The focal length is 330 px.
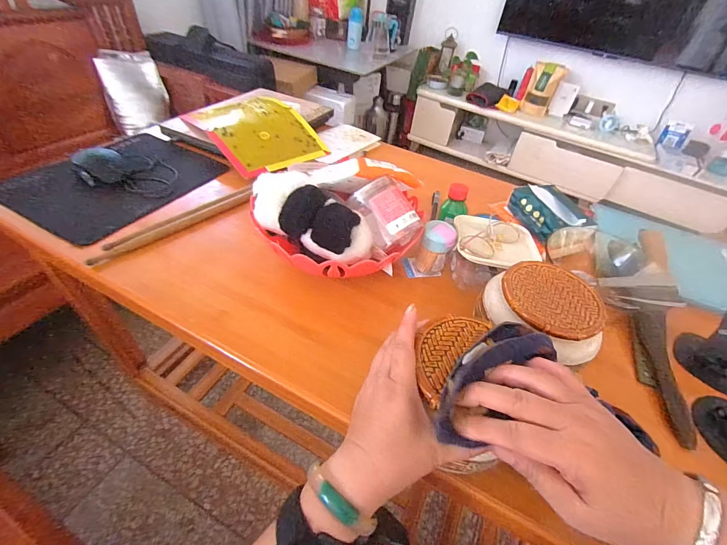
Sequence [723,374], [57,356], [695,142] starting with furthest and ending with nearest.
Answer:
[695,142] → [57,356] → [723,374]

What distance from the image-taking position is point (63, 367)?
3.311ft

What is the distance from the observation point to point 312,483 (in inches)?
9.84

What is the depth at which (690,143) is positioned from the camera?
1719 millimetres

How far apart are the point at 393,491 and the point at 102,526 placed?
39.06 inches

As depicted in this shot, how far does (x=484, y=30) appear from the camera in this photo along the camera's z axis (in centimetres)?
207.8

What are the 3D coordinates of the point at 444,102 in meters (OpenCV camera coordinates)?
(0.495, -1.038, 2.041)

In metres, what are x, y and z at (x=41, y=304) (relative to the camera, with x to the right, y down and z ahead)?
(-0.879, 0.089, 0.915)

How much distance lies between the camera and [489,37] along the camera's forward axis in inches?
81.74

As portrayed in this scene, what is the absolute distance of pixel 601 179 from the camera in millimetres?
1817

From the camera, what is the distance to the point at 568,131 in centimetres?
190.2

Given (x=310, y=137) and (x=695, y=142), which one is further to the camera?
(x=695, y=142)

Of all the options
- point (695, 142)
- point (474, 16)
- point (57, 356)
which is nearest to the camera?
point (57, 356)

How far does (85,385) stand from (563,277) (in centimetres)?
136.1

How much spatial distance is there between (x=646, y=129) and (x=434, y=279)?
206.2 cm

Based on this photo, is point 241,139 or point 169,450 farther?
point 169,450

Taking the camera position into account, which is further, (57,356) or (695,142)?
(695,142)

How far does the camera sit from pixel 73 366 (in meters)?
1.036

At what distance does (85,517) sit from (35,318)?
1.738 feet

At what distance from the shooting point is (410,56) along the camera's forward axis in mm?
2034

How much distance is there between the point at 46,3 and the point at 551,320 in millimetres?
1735

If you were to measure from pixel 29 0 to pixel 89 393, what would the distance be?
127.1 centimetres

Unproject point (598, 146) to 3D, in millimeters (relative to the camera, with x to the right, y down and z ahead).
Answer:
(1299, -696, 1849)
